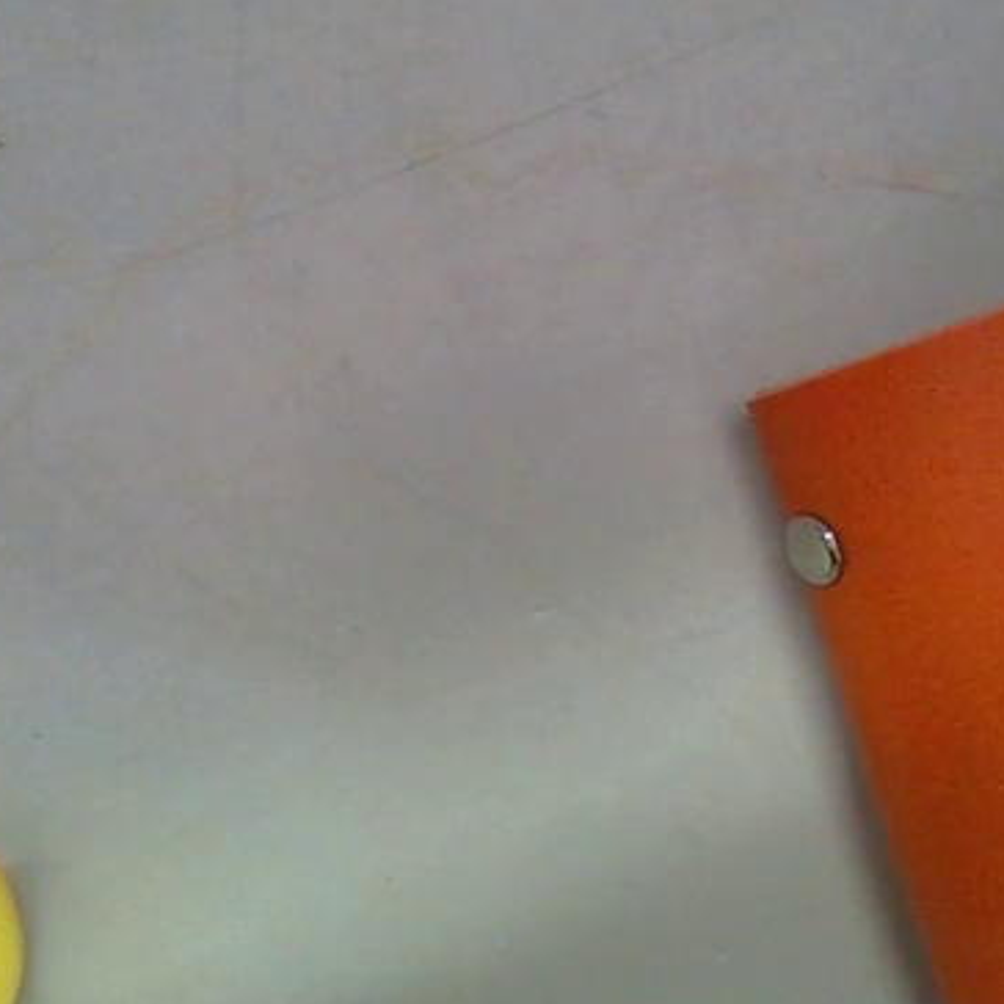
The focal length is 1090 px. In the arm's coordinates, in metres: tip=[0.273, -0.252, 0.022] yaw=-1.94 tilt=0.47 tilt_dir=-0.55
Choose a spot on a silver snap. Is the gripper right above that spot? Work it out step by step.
Silver snap: at (815, 550)
Going straight down, the gripper lands at: (549, 884)
Error right in the image ≈ 0.023 m
Error up in the image ≈ 0.030 m
Image right, in the arm's axes = (cos(yaw), sin(yaw)) = (cos(-1.94), sin(-1.94)) = (-0.361, -0.933)
Image up, in the arm's axes = (-sin(yaw), cos(yaw)) = (0.933, -0.361)
Move = error right * image right + error up * image up = 0.023 * (-0.361, -0.933) + 0.030 * (0.933, -0.361) = (0.020, -0.032) m
New position = tip + move = (0.273, -0.252) + (0.020, -0.032) = (0.293, -0.284) m
Length of the move = sqrt(0.020^2 + (-0.032)^2) = 0.038 m
Lined up (within 0.02 m)? 0.038 >= 0.02, so no
